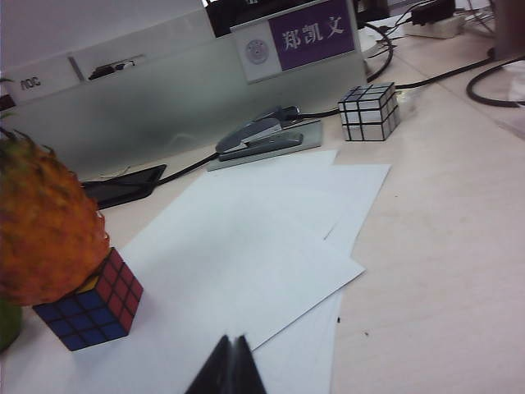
[request] To move the pineapple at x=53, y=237 toward the middle of the image, do I slide it left or right?
[reply] Right.
[request] Which way, left or right, should the pineapple be pushed, as seen from the camera, to bring it to the middle of the picture?
[reply] Right.
